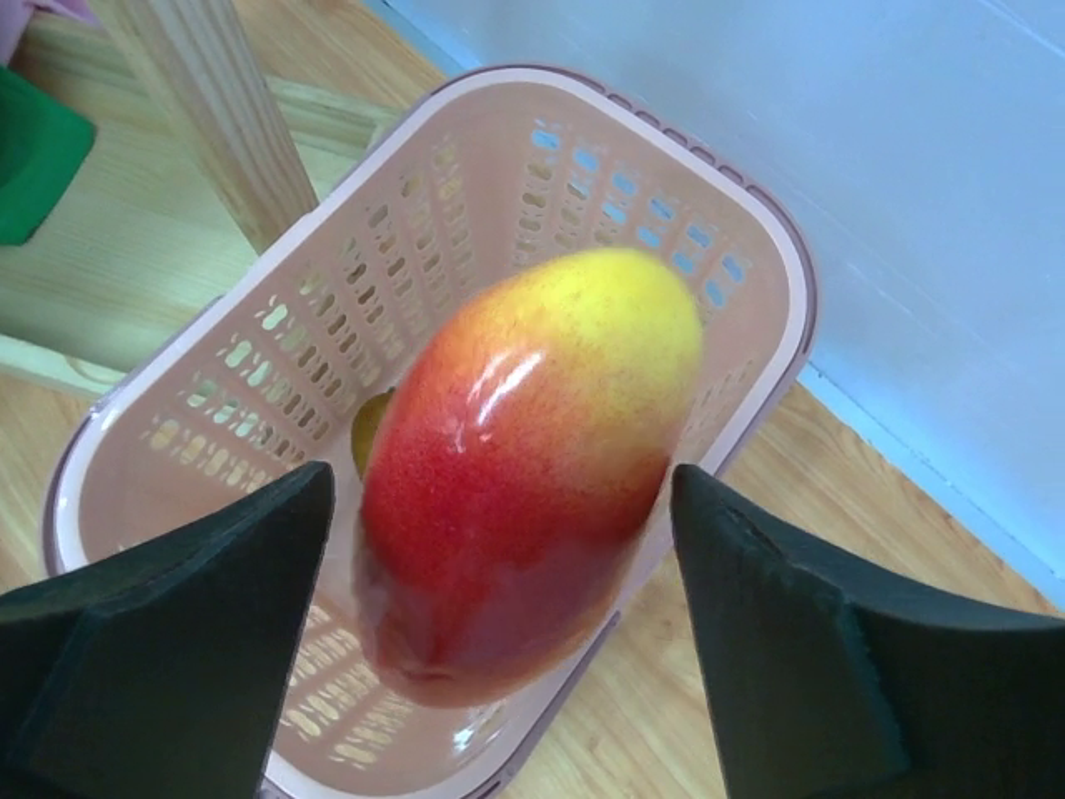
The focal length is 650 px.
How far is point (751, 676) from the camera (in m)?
0.098
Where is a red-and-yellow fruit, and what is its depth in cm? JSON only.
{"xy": [526, 440], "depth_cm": 13.0}
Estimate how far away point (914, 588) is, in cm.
8.1
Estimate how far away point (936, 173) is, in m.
0.296
